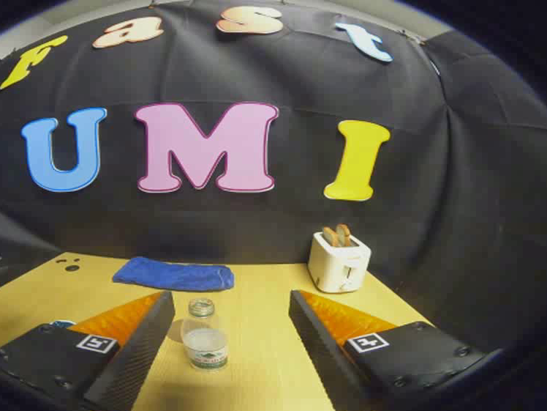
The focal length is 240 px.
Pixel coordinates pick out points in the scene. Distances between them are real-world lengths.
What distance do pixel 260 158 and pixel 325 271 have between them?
0.383 metres

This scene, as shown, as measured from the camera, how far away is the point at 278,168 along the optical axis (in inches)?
26.57

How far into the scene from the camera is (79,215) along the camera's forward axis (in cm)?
59.1

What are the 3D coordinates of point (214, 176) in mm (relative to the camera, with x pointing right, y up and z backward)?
(-159, 92, -650)

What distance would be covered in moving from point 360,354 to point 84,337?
106mm

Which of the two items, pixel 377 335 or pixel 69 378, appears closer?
pixel 69 378

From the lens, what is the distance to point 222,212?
0.683 metres

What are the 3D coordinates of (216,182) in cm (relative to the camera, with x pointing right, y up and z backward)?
(-15.5, 7.4, -65.5)

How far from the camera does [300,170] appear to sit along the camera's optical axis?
68.6 centimetres

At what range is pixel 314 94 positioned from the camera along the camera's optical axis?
0.630 metres

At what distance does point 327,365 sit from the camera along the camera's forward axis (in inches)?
3.07

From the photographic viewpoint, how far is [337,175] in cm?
70.9

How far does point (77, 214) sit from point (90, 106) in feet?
1.316

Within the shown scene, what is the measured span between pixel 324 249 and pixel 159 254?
50.0 cm

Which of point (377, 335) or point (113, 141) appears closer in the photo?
point (377, 335)

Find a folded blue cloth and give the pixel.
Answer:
(174, 275)

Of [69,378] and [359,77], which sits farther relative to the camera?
[359,77]

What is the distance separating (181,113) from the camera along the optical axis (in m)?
0.579
